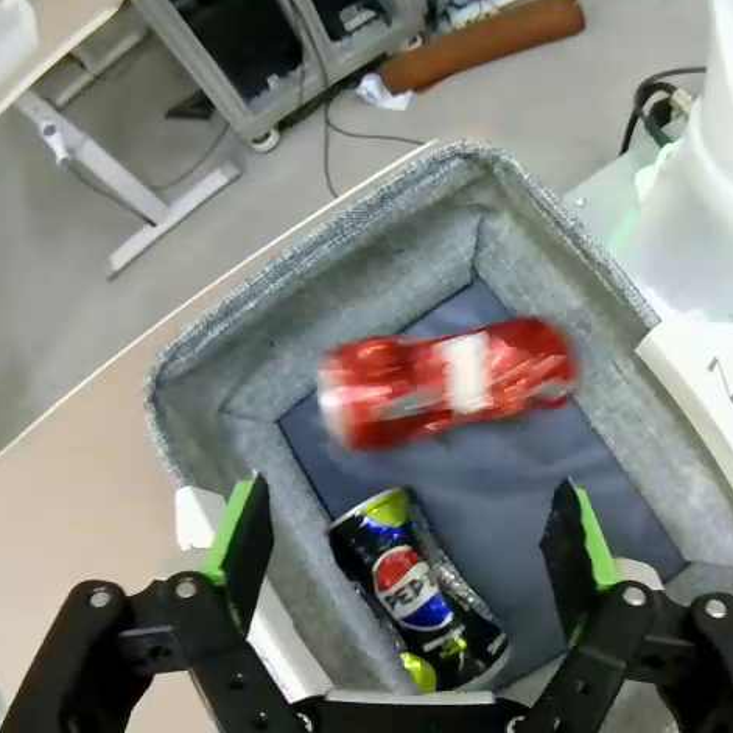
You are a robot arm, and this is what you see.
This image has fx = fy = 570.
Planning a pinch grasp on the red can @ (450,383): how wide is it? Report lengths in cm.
Around 4.6 cm.

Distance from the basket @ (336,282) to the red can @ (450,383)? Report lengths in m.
Around 0.086 m.

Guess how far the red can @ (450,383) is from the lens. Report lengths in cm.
Around 27.4 cm.

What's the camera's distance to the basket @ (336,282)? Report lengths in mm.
Around 308 mm.

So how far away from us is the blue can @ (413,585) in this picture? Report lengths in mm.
Around 265 mm.

